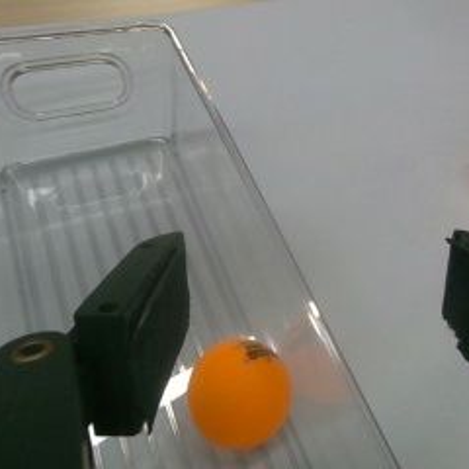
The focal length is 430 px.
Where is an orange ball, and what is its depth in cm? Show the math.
Position in the image: (239, 380)
Edge pixels: (188, 393), (290, 393)
Span in the image = 290 - 188 = 102 px
Physical span ~ 3.8 cm
Distance from the camera = focal length * physical span / span in the image = 430 * 3.8 / 102 = 16.0 cm
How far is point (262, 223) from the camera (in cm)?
23.7
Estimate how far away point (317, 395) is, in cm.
19.6
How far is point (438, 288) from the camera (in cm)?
23.7
